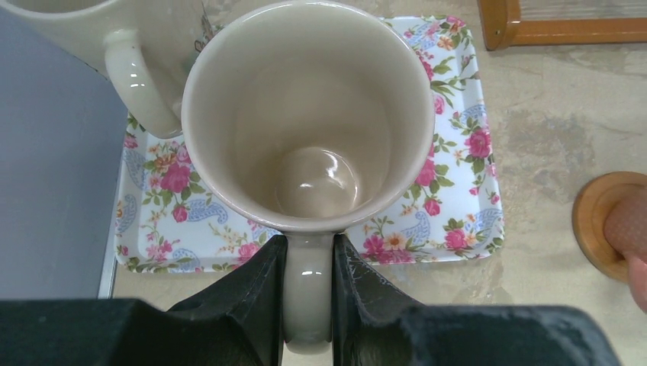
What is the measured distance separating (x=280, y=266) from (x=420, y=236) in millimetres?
168

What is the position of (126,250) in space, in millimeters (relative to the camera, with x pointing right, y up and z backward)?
(-155, -49, -249)

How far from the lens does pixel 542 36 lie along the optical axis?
10.77 inches

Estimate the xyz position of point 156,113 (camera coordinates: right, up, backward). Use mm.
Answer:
(-91, 38, -171)

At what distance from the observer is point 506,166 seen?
27.3 centimetres

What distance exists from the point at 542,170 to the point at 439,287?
0.433ft

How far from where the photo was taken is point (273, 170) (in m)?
0.193

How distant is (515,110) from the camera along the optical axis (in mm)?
285

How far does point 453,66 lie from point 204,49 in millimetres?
238

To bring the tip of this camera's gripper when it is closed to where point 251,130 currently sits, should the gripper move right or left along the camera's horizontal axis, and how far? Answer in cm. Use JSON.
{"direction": "left", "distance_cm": 3.1}

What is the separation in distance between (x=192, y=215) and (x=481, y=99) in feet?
0.834

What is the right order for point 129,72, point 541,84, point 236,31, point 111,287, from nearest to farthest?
point 236,31
point 129,72
point 111,287
point 541,84

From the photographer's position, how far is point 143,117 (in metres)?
0.169

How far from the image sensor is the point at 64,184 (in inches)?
10.38

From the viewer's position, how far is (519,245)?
258mm

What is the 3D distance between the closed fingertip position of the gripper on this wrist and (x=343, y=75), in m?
0.081

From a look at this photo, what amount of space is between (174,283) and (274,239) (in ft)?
0.553

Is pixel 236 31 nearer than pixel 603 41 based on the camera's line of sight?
Yes

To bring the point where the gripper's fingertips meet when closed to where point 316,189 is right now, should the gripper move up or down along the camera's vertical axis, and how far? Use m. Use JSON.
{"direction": "up", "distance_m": 0.023}

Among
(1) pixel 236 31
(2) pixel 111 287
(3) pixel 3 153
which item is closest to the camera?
(1) pixel 236 31

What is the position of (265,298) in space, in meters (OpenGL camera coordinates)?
(-0.018, -0.032, -0.093)

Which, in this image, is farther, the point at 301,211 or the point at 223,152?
the point at 301,211

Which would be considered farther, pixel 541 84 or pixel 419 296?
pixel 541 84

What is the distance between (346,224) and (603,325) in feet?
0.844

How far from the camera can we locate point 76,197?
274mm

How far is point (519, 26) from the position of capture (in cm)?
26.5

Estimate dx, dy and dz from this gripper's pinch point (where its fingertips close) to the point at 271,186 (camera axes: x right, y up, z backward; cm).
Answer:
(-2.5, 2.5, -4.3)
